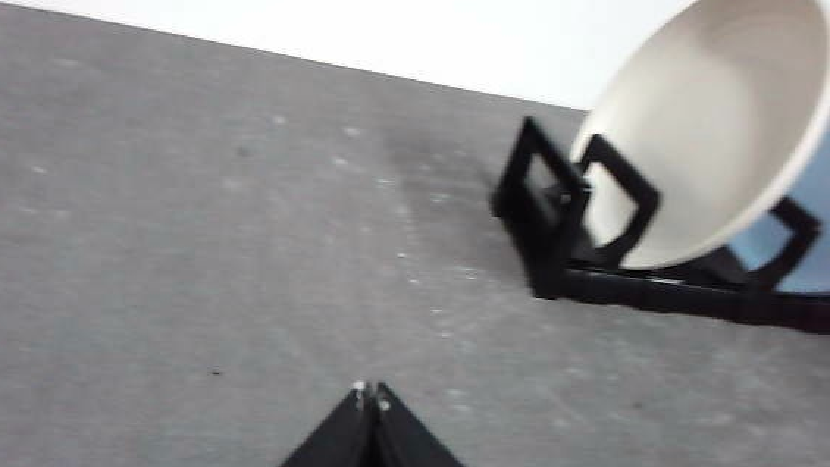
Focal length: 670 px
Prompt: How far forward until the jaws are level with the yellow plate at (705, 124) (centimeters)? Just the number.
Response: 34.9

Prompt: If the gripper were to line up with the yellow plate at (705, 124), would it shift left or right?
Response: right

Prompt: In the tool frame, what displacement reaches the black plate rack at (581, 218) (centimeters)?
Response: right 12.9, down 4.1 and forward 28.1

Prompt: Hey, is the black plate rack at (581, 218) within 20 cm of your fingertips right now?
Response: no

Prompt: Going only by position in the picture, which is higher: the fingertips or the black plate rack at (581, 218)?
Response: the black plate rack at (581, 218)

